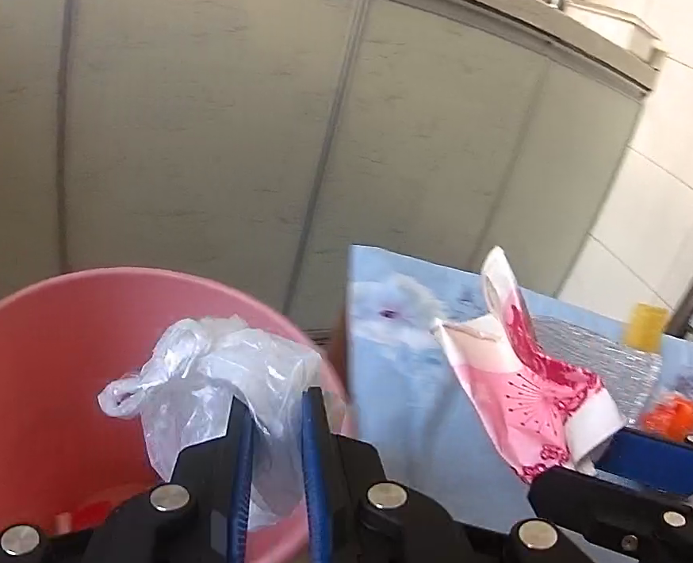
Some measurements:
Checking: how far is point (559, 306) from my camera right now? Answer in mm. Around 424 mm
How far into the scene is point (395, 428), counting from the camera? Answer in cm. Around 26.2 cm
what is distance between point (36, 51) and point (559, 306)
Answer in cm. Around 66.5 cm
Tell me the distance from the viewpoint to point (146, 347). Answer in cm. Around 32.1 cm
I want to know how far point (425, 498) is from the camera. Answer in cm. Around 8.0 cm
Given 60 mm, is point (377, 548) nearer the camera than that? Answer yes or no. No
